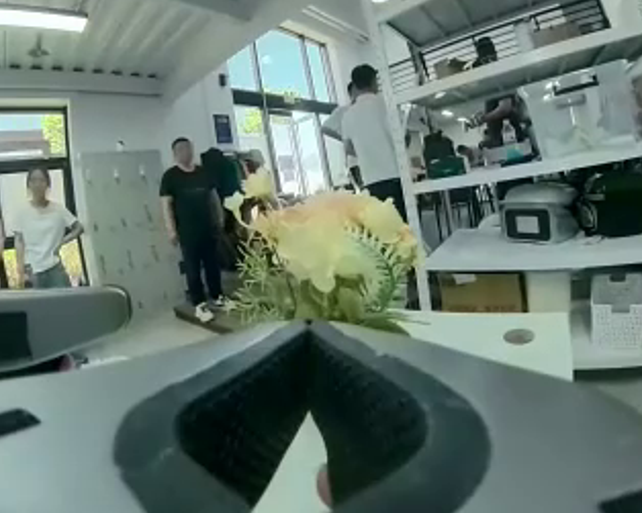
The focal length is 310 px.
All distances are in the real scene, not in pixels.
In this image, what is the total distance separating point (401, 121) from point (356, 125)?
2.219ft

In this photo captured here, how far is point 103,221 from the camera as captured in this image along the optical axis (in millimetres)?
2684

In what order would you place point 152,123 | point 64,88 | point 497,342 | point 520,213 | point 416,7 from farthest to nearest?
point 152,123, point 64,88, point 520,213, point 416,7, point 497,342

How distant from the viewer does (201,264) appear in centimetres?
274.0

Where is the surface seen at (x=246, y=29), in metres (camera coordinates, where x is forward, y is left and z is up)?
(2.164, 0.661, 1.947)

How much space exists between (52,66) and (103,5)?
1276mm

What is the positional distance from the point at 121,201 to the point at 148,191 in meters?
0.32

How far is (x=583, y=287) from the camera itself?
1.24 m

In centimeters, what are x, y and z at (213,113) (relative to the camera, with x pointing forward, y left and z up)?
(382.5, 151.5, 194.1)

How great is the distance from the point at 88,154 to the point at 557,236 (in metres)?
3.65

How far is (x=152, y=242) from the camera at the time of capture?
3.12m

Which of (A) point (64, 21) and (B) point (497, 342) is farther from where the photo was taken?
(A) point (64, 21)

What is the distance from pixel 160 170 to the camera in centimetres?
308.1

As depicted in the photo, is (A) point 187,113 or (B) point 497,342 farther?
(A) point 187,113

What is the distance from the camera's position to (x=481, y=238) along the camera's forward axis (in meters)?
1.53

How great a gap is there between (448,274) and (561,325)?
0.93 m

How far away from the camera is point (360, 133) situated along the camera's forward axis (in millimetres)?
1867

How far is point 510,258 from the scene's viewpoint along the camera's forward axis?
119.9 centimetres

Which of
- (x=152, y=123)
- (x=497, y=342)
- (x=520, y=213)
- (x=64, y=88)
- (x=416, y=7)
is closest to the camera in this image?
(x=497, y=342)

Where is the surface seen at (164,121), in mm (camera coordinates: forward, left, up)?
(3319, 1971, 1601)

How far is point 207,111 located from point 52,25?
2579 mm

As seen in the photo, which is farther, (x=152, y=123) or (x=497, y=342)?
(x=152, y=123)

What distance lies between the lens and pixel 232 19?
78.61 inches
